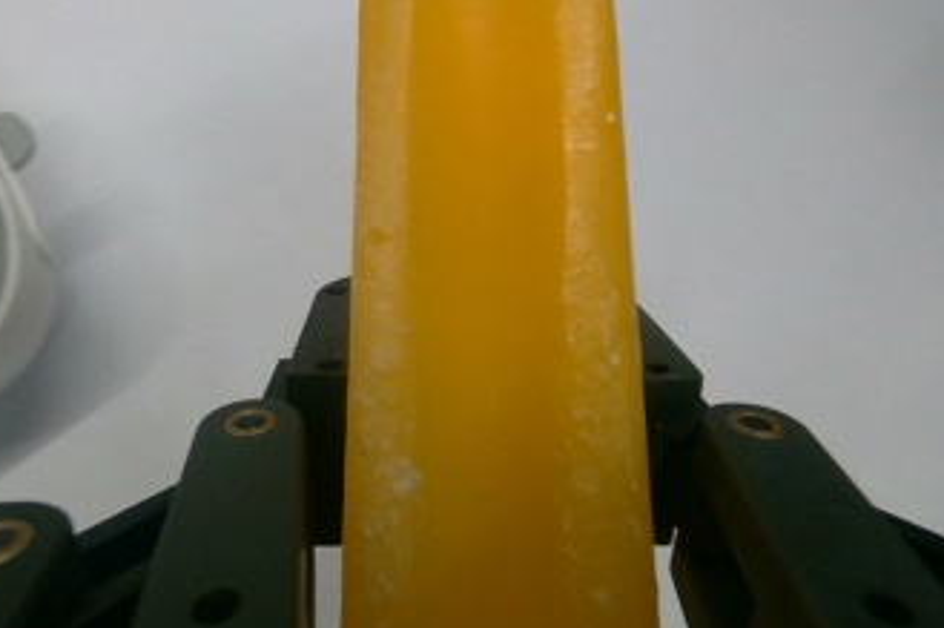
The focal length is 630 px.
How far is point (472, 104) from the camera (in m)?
0.078
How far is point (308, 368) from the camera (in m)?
0.085
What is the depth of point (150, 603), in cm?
5.2
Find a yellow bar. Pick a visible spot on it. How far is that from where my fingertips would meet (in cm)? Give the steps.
Where the fingertips would meet: pixel (455, 314), depth ≈ 10.8 cm
Yellow bar: pixel (500, 583), depth ≈ 6.7 cm
Ahead = object depth − fingertip depth = 6.7 − 10.8 = -4.1 cm
Right of the fingertips ≈ 0.3 cm
Down from the fingertips ≈ 3.1 cm
Distance = √(ahead² + right² + down²) = √((-4.1)² + 0.3² + 3.1²) = 5.1 cm
